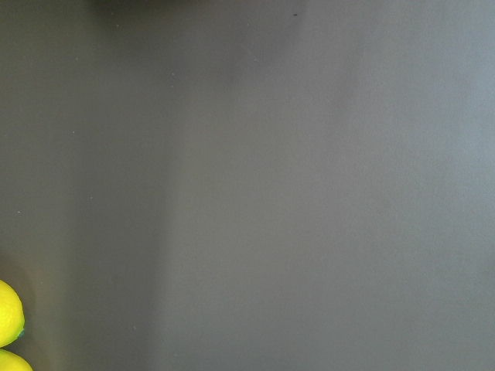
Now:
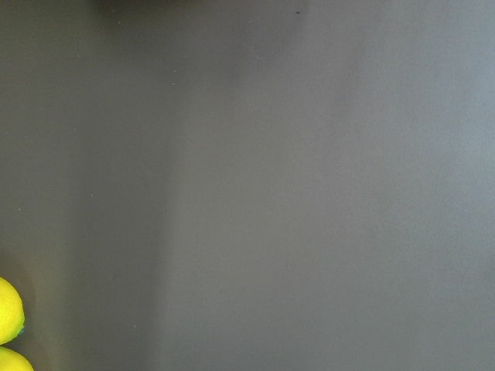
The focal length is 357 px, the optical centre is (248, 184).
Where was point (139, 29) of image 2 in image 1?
[138, 32]
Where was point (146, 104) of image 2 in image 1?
[145, 107]
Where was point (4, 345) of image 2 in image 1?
[4, 348]
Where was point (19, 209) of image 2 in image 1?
[19, 212]
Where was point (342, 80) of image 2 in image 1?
[339, 82]
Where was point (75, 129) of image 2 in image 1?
[74, 132]
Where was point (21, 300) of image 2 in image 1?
[21, 302]
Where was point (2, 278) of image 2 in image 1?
[2, 281]
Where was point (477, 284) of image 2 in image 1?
[475, 283]
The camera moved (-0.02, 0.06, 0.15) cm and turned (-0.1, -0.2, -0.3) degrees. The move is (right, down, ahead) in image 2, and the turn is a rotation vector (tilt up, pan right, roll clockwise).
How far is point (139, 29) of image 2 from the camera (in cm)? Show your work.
In image 1: (138, 32)
Lens distortion: small
Without the rotation = (138, 32) rotated by (0.1, 0.2, 0.3) degrees = (140, 31)
Shift in y = 31 - 29 = 2 px, too small to triangulate
Depth ≈ 33.1 cm
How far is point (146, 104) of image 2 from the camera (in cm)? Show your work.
In image 1: (145, 107)
Lens distortion: small
Without the rotation = (145, 107) rotated by (0.1, 0.2, 0.3) degrees = (147, 106)
Shift in y = 106 - 104 = 2 px, too small to triangulate
Depth ≈ 33.8 cm
